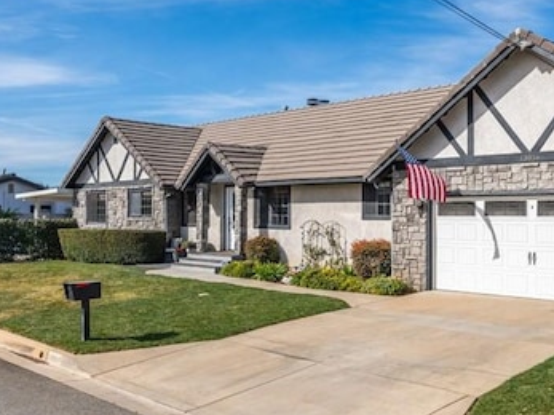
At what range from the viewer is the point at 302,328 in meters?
11.7

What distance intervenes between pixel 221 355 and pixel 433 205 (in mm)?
7532

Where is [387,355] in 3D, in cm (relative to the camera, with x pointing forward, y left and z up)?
(952, -157, -210)

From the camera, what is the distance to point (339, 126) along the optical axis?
22134 mm

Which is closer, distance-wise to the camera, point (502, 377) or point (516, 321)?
point (502, 377)

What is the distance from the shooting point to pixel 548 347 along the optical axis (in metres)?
9.47

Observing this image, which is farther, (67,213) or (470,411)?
(67,213)

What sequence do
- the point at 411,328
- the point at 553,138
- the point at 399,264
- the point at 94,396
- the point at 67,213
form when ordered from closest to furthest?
the point at 94,396
the point at 411,328
the point at 553,138
the point at 399,264
the point at 67,213

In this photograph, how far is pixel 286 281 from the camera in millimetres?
18242

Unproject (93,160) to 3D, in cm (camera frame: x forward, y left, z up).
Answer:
(3040, 804, 206)

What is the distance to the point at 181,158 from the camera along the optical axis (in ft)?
90.3

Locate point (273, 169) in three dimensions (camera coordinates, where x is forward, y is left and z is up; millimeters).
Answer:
(21504, 86, 1180)

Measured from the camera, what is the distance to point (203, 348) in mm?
10420

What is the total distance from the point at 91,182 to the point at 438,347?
23.3 meters

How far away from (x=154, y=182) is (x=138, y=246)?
3199mm

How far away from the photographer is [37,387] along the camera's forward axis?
28.5 ft

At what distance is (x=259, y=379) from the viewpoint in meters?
8.70

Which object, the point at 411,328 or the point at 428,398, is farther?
the point at 411,328

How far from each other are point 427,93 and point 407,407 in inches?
610

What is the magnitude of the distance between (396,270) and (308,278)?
234 cm

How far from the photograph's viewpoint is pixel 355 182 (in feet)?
61.6

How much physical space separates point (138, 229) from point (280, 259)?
25.7 feet

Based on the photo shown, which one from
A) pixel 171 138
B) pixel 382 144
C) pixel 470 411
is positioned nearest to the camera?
pixel 470 411
